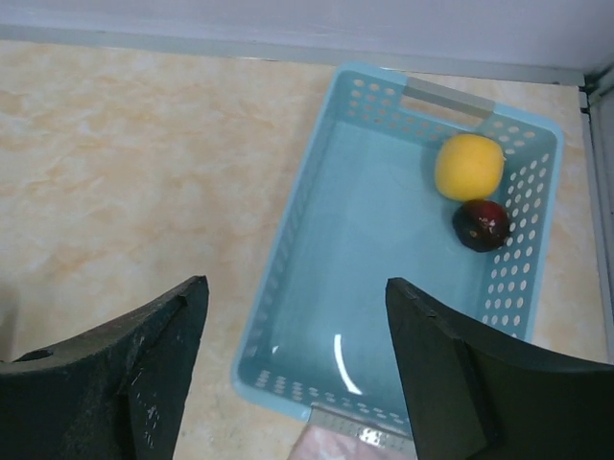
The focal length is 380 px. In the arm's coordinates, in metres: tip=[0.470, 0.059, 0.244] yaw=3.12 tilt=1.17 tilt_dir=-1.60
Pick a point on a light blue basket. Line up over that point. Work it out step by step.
Light blue basket: at (367, 219)
Spot straight below the gripper: (294, 320)
Gap right in the picture ~ 0.074 m
Gap up in the picture ~ 0.101 m
Picture right, in the arm's axes = (cos(yaw), sin(yaw)) = (cos(3.12), sin(3.12)) = (-1.000, 0.022)
Picture up, in the arm's axes = (-sin(yaw), cos(yaw)) = (-0.022, -1.000)
Move = gap right * picture right + gap up * picture up = 0.074 * (-1.000, 0.022) + 0.101 * (-0.022, -1.000) = (-0.076, -0.099) m
New position = tip + move = (0.470, 0.059) + (-0.076, -0.099) = (0.394, -0.040) m
Length of the move = sqrt((-0.076)**2 + (-0.099)**2) = 0.125 m
Lined up before the move (within 0.02 m)? 0.125 >= 0.02, so no
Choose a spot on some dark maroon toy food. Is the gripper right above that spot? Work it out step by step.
Dark maroon toy food: at (481, 222)
Spot straight below the gripper: (294, 320)
Gap right in the picture ~ 0.170 m
Gap up in the picture ~ 0.086 m
Picture right, in the arm's axes = (cos(yaw), sin(yaw)) = (cos(3.12), sin(3.12)) = (-1.000, 0.022)
Picture up, in the arm's axes = (-sin(yaw), cos(yaw)) = (-0.022, -1.000)
Move = gap right * picture right + gap up * picture up = 0.170 * (-1.000, 0.022) + 0.086 * (-0.022, -1.000) = (-0.172, -0.082) m
New position = tip + move = (0.470, 0.059) + (-0.172, -0.082) = (0.298, -0.023) m
Length of the move = sqrt((-0.172)**2 + (-0.082)**2) = 0.191 m
Lined up (within 0.02 m)? 0.191 >= 0.02, so no
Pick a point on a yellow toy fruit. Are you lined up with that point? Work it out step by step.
Yellow toy fruit: at (470, 158)
Spot straight below the gripper: (294, 320)
Gap right in the picture ~ 0.159 m
Gap up in the picture ~ 0.142 m
Picture right, in the arm's axes = (cos(yaw), sin(yaw)) = (cos(3.12), sin(3.12)) = (-1.000, 0.022)
Picture up, in the arm's axes = (-sin(yaw), cos(yaw)) = (-0.022, -1.000)
Move = gap right * picture right + gap up * picture up = 0.159 * (-1.000, 0.022) + 0.142 * (-0.022, -1.000) = (-0.162, -0.139) m
New position = tip + move = (0.470, 0.059) + (-0.162, -0.139) = (0.308, -0.080) m
Length of the move = sqrt((-0.162)**2 + (-0.139)**2) = 0.213 m
Lined up (within 0.02 m)? 0.213 >= 0.02, so no
